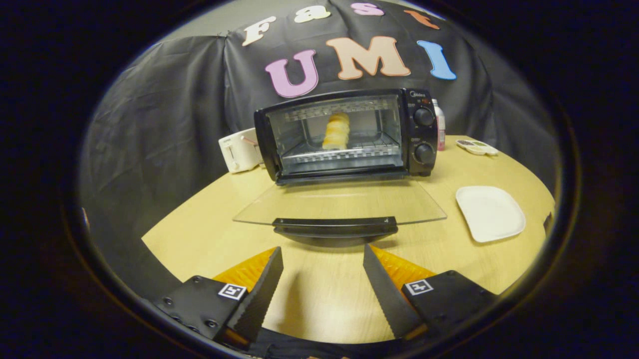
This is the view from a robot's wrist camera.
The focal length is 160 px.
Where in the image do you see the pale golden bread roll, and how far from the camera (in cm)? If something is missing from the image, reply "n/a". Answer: (336, 130), 31.7cm
